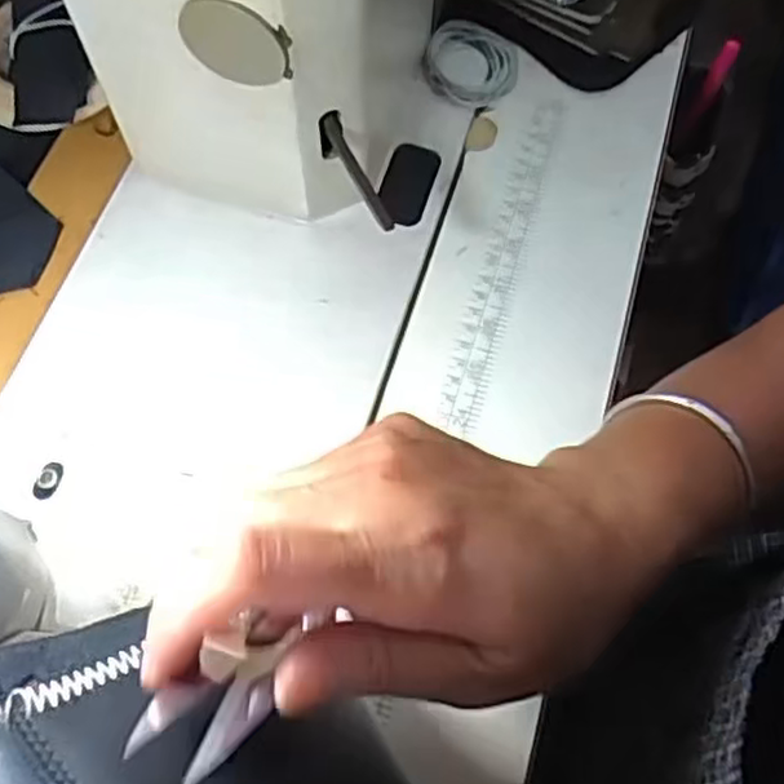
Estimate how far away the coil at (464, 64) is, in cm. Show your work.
Edges: (422, 64), (518, 64)
Physical size ≈ 5.9 cm
Size in the image = 518 − 422 = 96 px
Focal length ≈ 850 px
Depth = focal length × physical size ÷ size in the image = 850 × 5.9 ÷ 96 = 52.2 cm
